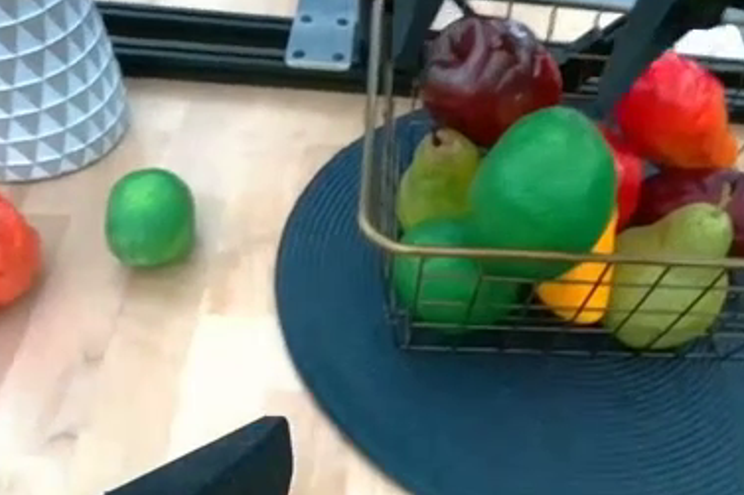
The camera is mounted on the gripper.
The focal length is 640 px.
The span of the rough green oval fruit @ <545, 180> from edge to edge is 2.5 inches.
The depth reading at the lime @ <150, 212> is 14.5 inches.
